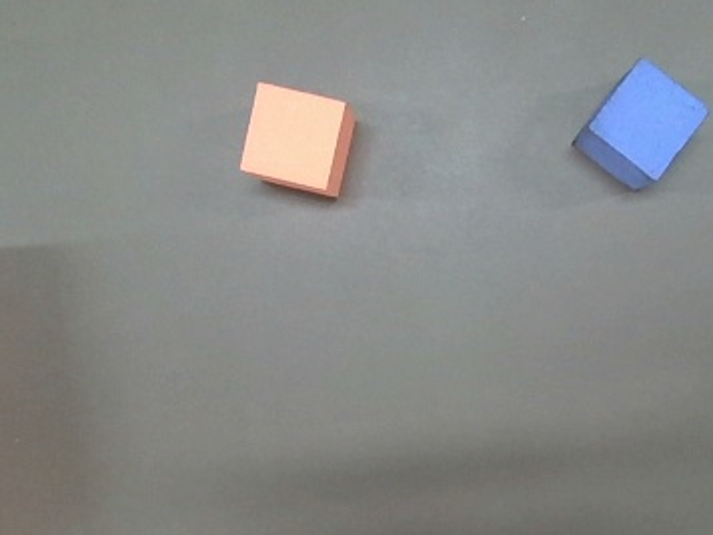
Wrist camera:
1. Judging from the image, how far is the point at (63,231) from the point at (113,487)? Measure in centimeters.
Looks like 20.0 centimeters.
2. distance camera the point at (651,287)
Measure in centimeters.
It's about 56.8 centimeters away.
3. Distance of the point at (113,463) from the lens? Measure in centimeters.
About 60.6 centimeters from the camera.
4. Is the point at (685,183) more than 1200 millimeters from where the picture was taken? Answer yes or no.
no
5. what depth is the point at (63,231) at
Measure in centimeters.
The point at (63,231) sits about 61.2 centimeters away.
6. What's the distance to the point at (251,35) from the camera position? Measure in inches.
Its depth is about 23.6 inches.
